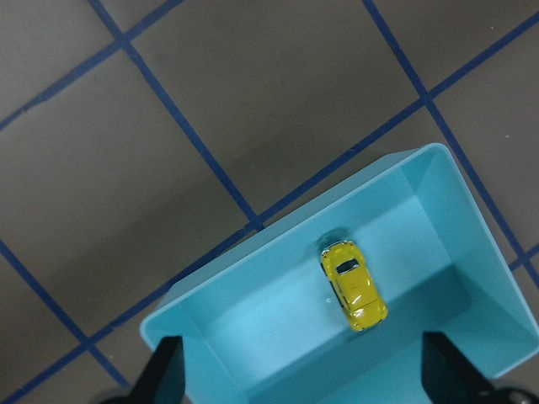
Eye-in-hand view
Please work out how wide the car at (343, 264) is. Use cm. Looks like 4.5 cm.
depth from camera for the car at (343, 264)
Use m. Estimated at 0.425 m.
